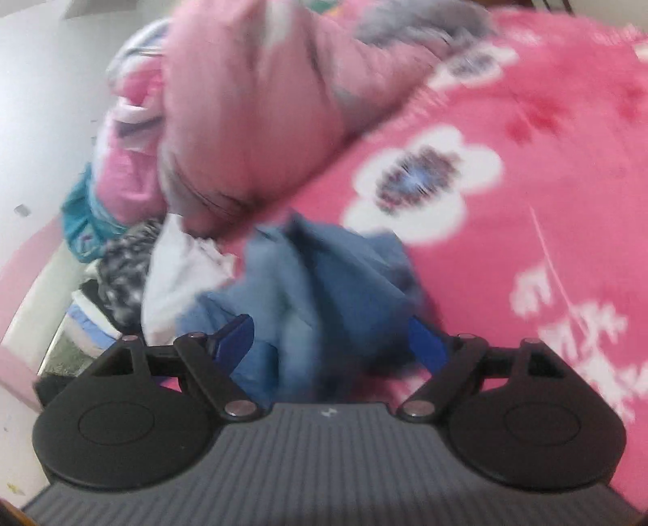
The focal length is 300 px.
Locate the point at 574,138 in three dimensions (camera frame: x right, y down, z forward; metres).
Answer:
(0.285, -0.134, 0.246)

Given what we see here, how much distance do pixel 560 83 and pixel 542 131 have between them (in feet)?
0.490

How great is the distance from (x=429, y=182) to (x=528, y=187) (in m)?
0.137

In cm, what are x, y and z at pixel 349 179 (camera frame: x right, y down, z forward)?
(3.7, -12.9, 51.7)

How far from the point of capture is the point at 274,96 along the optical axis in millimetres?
473

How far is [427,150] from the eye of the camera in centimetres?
42.2

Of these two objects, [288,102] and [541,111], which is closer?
[541,111]

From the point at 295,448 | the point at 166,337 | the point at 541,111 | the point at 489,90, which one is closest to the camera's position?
the point at 295,448

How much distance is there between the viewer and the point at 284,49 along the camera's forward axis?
443 mm

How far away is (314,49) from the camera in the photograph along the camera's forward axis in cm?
47.4

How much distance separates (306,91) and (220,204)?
0.957ft

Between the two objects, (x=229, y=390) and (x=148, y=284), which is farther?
(x=148, y=284)

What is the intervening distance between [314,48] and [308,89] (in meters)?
0.093

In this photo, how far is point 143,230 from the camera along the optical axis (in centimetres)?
66.5

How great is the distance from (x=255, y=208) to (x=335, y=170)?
0.203 m

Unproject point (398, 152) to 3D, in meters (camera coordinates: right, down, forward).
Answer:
(0.116, -0.168, 0.474)

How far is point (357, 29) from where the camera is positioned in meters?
0.557

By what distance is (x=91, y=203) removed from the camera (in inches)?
25.46

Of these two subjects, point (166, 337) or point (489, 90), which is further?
point (166, 337)

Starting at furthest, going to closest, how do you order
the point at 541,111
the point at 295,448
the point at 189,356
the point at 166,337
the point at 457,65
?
the point at 457,65, the point at 166,337, the point at 541,111, the point at 189,356, the point at 295,448

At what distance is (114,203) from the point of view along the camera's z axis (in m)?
0.621

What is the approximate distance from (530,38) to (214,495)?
866mm

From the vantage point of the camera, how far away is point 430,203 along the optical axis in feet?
1.141
